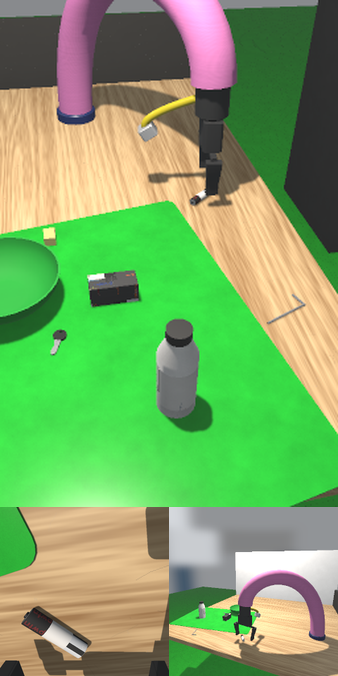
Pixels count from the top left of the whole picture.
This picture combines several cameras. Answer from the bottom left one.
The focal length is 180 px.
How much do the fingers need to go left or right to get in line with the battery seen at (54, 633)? 2 cm to the left
